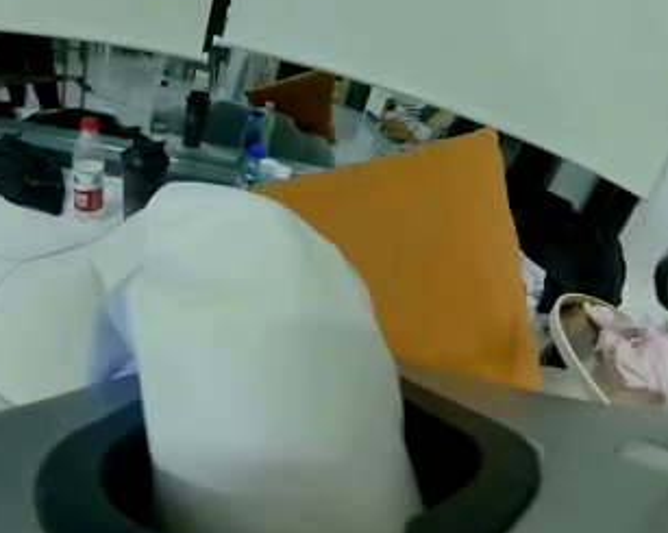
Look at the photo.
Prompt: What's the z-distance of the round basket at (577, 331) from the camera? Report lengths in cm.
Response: 88.4

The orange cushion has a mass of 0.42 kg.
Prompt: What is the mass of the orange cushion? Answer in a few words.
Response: 0.42 kg

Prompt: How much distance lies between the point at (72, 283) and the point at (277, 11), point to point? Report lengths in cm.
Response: 61.5

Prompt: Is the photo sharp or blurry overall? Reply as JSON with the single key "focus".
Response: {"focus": "blurry"}

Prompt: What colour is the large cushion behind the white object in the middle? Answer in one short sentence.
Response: The cushion is orange.

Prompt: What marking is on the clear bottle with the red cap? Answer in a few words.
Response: A red and white label

